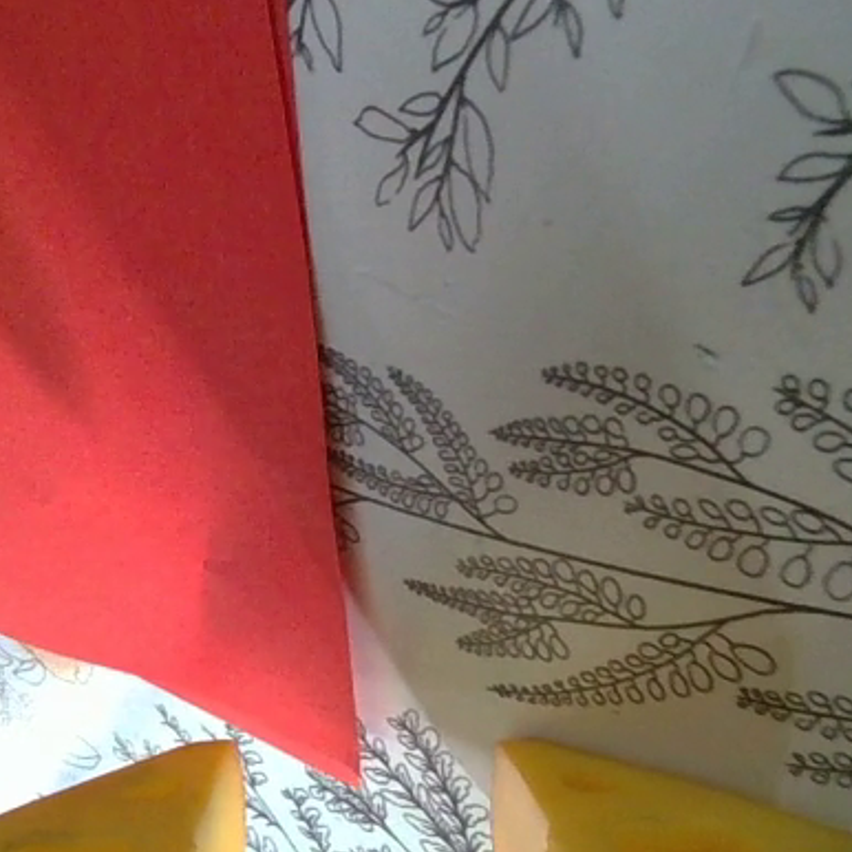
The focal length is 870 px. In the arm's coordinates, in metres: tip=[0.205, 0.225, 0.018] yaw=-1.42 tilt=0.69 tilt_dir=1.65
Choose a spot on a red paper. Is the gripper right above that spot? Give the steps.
Red paper: at (47, 124)
Spot straight below the gripper: (418, 738)
Offset right in the image ≈ -0.050 m
Offset up in the image ≈ 0.066 m
Image right, in the arm's axes = (cos(yaw), sin(yaw)) = (cos(-1.42), sin(-1.42)) = (0.150, -0.989)
Image up, in the arm's axes = (-sin(yaw), cos(yaw)) = (0.989, 0.150)
Move = offset right × image right + offset up × image up = -0.050 × (0.150, -0.989) + 0.066 × (0.989, 0.150) = (0.058, 0.059) m
New position = tip + move = (0.205, 0.225) + (0.058, 0.059) = (0.263, 0.284) m
Length of the move = √(0.058² + 0.059²) = 0.083 m
Lined up (within 0.02 m)? 0.083 ≥ 0.02, so no
